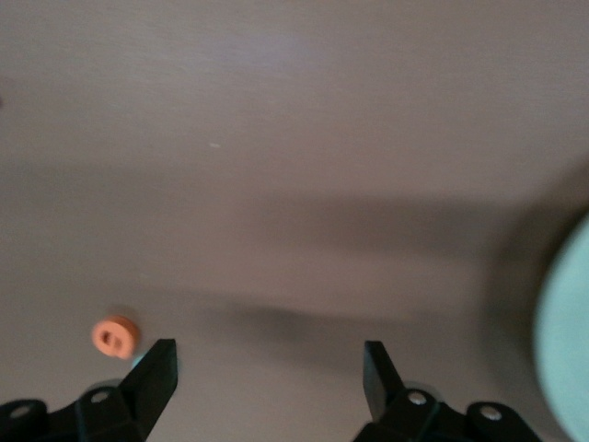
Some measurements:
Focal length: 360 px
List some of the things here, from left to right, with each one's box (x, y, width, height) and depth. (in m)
orange plastic button: [92, 316, 48, 43]; 0.224 m
light teal round object: [534, 216, 55, 226]; 0.189 m

